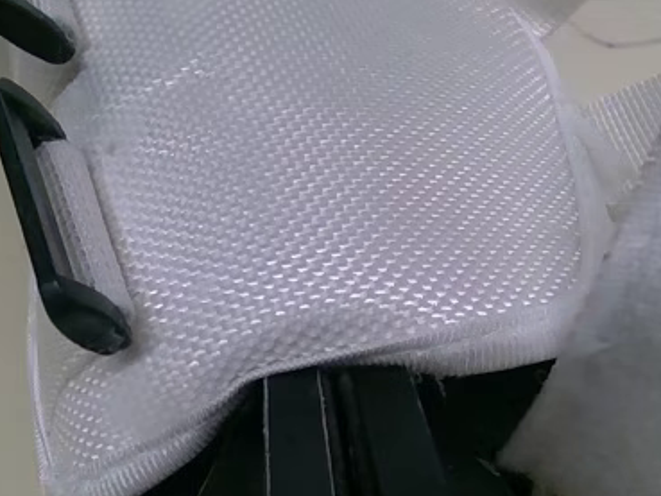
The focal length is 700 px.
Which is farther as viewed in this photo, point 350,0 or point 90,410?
point 350,0

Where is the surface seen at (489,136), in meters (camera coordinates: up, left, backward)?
(0.015, -0.022, -0.101)

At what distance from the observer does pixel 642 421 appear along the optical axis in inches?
2.95

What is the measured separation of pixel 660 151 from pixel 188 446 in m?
0.057

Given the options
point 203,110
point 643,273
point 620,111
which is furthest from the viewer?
point 620,111

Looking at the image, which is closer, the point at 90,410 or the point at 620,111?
the point at 90,410

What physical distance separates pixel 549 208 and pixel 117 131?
2.31 inches

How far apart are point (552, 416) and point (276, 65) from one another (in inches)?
2.33

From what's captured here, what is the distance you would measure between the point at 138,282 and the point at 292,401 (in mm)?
24

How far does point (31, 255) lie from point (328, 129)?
42 mm

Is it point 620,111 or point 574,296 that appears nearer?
point 574,296

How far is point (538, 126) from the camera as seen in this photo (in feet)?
0.351

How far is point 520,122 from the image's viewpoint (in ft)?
0.346

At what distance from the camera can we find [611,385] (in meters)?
0.075

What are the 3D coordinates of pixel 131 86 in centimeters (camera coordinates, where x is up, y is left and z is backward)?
(2.2, 2.8, -9.6)

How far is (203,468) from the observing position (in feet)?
0.263

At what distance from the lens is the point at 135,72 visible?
0.098m

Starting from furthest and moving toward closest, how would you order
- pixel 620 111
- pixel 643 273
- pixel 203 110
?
pixel 620 111 > pixel 203 110 > pixel 643 273

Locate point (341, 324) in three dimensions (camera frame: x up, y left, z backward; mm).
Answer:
(-9, -1, -77)

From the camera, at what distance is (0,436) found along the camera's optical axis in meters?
0.110

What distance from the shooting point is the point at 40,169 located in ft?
0.262

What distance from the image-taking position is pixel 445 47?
0.111 meters

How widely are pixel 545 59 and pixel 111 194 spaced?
0.074 metres
